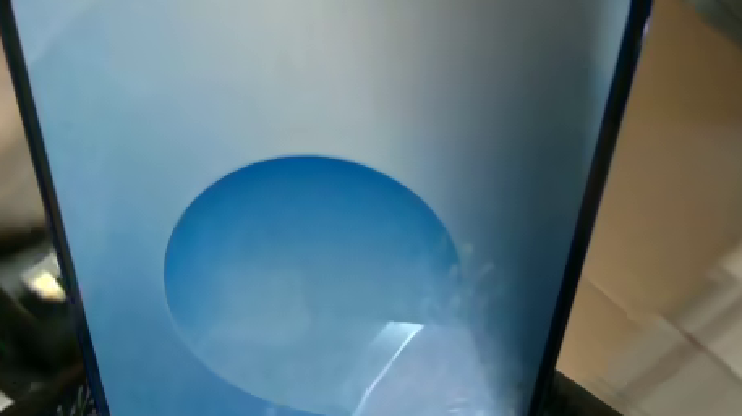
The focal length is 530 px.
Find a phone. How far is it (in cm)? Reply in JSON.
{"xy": [321, 91], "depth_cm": 6.8}
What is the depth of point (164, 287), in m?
0.08
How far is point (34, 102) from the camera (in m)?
0.07
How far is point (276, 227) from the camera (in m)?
0.08
